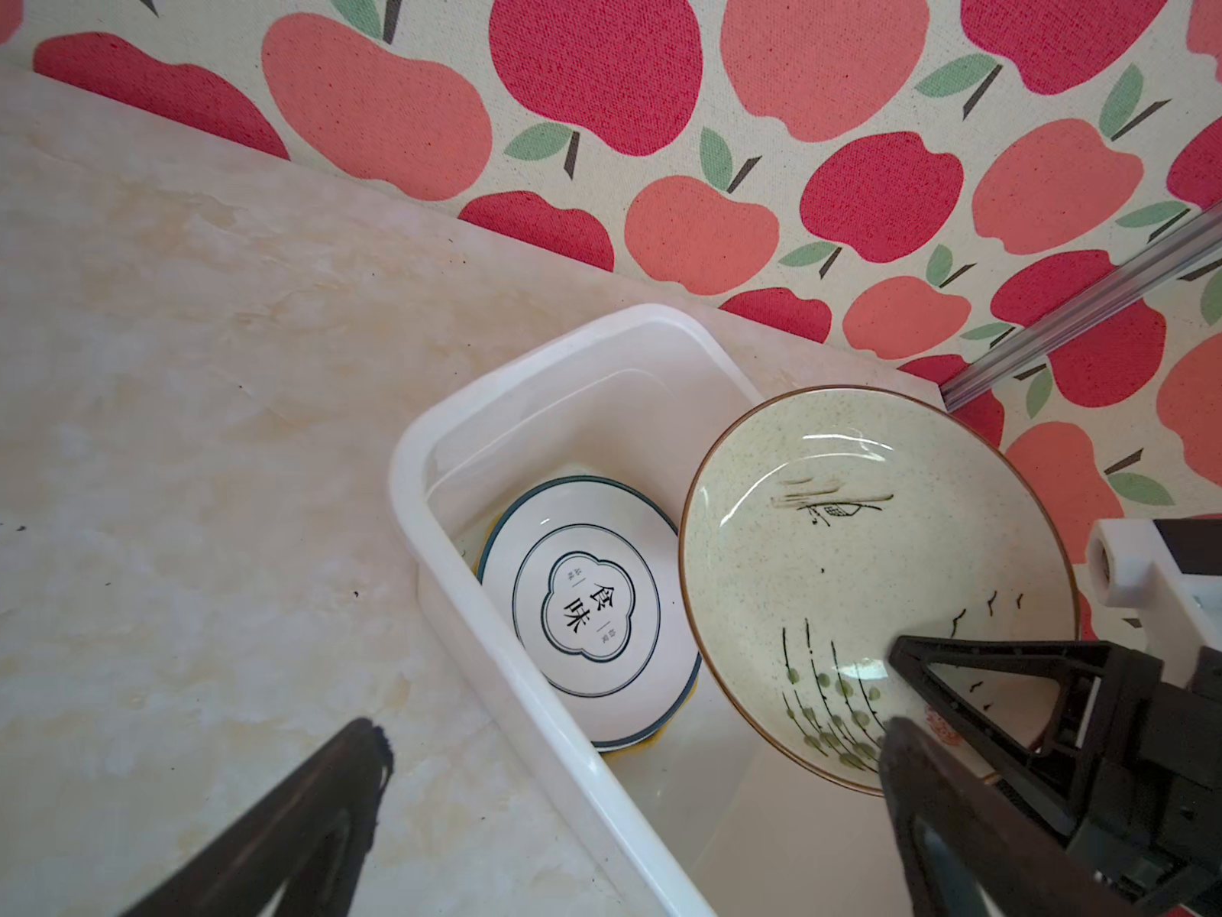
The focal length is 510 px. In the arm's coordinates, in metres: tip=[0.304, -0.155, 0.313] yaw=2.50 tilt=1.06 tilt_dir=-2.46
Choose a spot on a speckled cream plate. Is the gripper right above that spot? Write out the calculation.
Speckled cream plate: at (864, 526)
Going straight down, the gripper lands at: (436, 772)
Offset right in the image ≈ 0.172 m
Offset up in the image ≈ 0.100 m
Image right, in the arm's axes = (cos(yaw), sin(yaw)) = (cos(2.50), sin(2.50)) = (-0.801, 0.598)
Image up, in the arm's axes = (-sin(yaw), cos(yaw)) = (-0.598, -0.801)
Move = offset right × image right + offset up × image up = 0.172 × (-0.801, 0.598) + 0.100 × (-0.598, -0.801) = (-0.198, 0.023) m
New position = tip + move = (0.304, -0.155) + (-0.198, 0.023) = (0.106, -0.132) m
Length of the move = √((-0.198)² + 0.023²) = 0.199 m
Lined up (within 0.02 m)? 0.199 ≥ 0.02, so no
